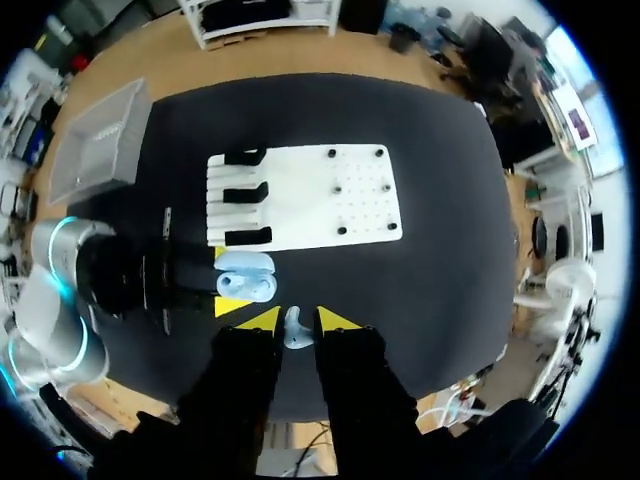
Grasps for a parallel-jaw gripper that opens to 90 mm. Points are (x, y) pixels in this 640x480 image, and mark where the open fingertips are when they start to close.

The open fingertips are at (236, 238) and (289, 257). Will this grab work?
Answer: No

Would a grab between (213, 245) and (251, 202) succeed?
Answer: No

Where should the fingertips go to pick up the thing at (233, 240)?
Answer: [[250, 223], [252, 253]]

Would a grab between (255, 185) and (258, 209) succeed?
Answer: Yes

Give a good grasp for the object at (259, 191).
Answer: [[248, 185], [249, 212]]

